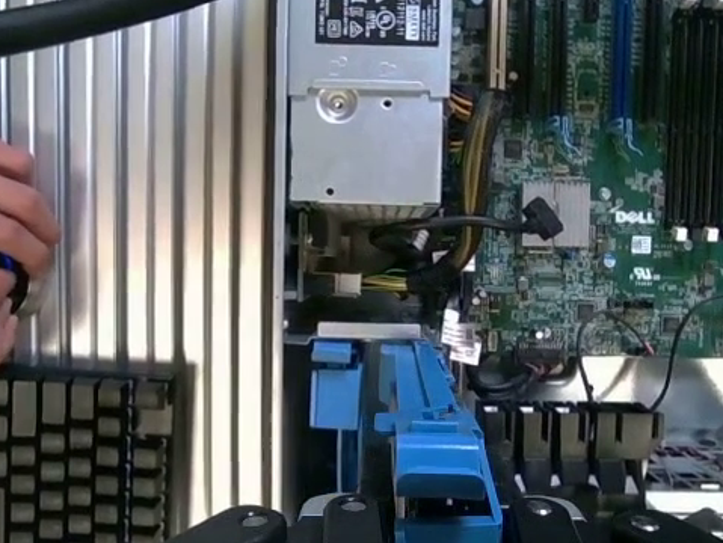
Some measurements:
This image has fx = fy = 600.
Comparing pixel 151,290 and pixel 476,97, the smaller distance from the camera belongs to pixel 476,97.
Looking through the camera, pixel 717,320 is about 39 cm away.
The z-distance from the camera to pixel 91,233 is 43 cm.
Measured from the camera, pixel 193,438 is 42 cm away.
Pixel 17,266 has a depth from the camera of 40 cm.
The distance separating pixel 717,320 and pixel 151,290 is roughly 39 cm.
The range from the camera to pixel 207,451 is 42 cm.
